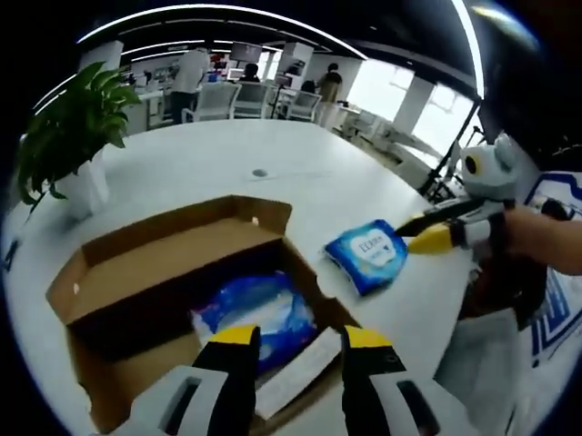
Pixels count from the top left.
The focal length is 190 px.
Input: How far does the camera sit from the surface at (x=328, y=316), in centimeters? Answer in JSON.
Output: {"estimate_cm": 19.7}
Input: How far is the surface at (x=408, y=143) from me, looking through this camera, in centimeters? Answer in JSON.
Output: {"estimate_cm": 383.3}
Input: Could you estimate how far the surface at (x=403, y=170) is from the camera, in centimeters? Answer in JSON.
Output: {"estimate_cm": 204.2}
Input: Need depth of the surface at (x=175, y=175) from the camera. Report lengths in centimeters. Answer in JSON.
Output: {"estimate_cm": 39.2}
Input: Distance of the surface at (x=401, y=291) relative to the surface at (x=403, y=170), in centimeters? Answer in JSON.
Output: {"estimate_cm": 222.6}
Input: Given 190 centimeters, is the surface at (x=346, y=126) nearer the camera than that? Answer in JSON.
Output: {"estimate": false}
